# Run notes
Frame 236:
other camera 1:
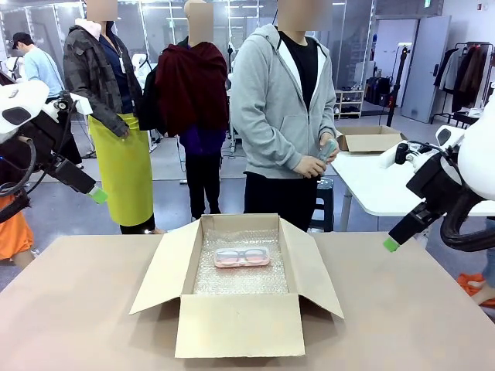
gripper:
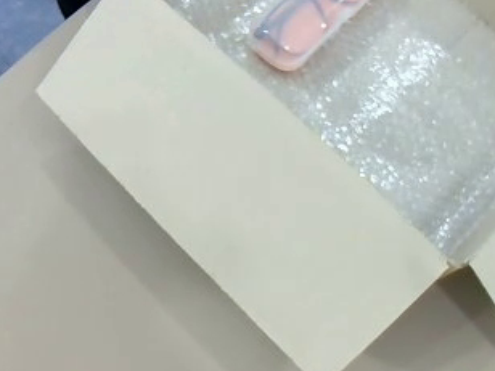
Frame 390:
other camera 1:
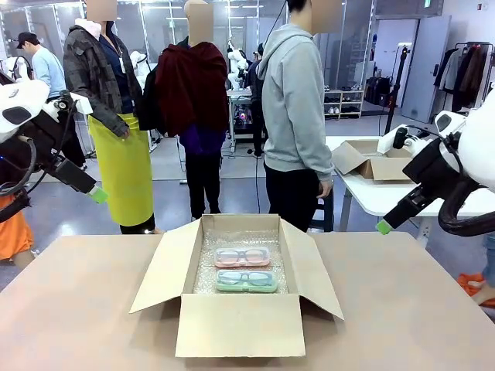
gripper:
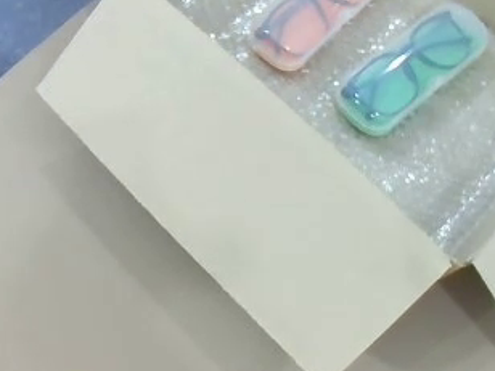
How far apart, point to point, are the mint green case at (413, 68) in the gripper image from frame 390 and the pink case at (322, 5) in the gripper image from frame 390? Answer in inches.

About 4.1 inches.

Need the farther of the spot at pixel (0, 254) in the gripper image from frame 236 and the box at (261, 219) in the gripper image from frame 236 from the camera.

The spot at pixel (0, 254) in the gripper image from frame 236.

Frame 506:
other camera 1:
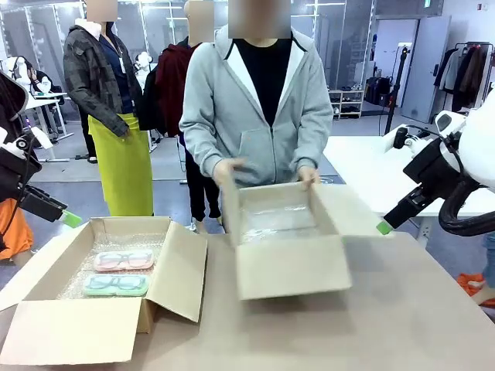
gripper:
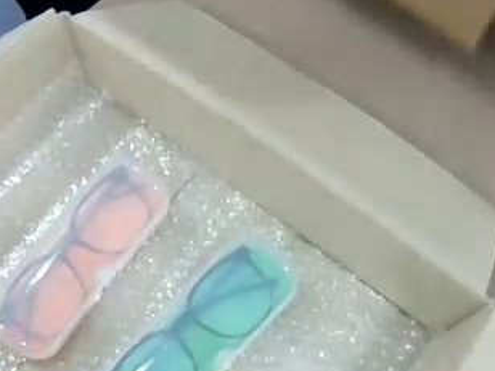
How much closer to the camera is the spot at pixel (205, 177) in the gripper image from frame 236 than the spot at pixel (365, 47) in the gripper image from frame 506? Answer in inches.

3.5 inches.

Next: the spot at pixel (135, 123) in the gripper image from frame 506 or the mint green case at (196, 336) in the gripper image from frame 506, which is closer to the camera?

The mint green case at (196, 336) in the gripper image from frame 506.

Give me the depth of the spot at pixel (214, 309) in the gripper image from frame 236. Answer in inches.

About 18.4 inches.

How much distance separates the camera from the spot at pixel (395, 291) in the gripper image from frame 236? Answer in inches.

About 15.0 inches.

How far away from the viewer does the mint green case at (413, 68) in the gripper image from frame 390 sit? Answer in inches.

About 19.3 inches.

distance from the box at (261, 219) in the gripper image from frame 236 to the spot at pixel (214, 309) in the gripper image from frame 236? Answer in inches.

About 4.1 inches.

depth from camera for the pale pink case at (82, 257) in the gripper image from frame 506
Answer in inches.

About 16.9 inches.

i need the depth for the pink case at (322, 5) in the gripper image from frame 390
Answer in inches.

About 20.5 inches.

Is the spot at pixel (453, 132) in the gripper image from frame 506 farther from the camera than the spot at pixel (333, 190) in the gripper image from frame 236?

Yes.

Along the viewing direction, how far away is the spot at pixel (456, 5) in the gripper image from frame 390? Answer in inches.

About 20.4 inches.

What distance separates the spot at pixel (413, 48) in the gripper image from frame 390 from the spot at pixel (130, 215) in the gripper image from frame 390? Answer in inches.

About 11.4 inches.

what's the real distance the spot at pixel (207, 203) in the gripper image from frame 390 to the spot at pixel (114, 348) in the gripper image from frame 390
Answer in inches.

About 5.9 inches.

